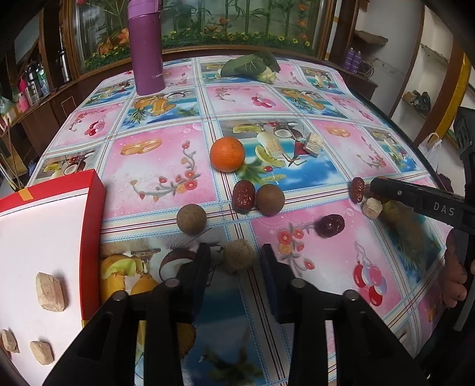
<question>If I stand where the camera is, which way do I move my hand to go from the purple flask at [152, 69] to the rough brown round fruit at [269, 196], right or left?</question>
<answer>right</answer>
<question>If a zoomed-in crop is centered on the rough brown round fruit at [269, 196] and I want it on the purple flask instead, which way do I slide the crop, left or right?</question>
<answer>left</answer>
<question>Would the purple flask have a smaller row number than the rough brown round fruit at [269, 196] in an image array where row 0 is the top?</question>
<answer>yes</answer>
<question>If a robot cleared objects in order of distance from the camera, farthest first, would the rough brown round fruit at [269, 196] be cleared before the purple flask?</question>
<answer>no</answer>
